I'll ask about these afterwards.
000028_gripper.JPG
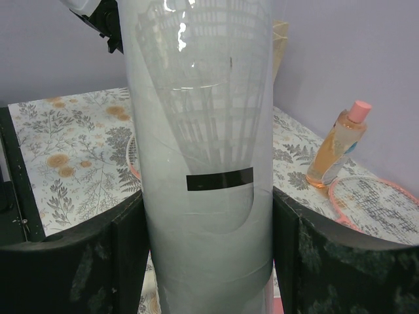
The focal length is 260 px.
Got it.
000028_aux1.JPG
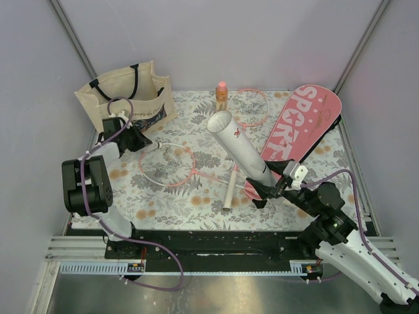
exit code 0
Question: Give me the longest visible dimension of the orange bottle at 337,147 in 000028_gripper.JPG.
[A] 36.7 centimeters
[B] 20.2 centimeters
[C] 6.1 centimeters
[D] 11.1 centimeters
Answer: B

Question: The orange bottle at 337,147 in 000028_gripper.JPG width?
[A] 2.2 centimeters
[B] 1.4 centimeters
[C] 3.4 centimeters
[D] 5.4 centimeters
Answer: D

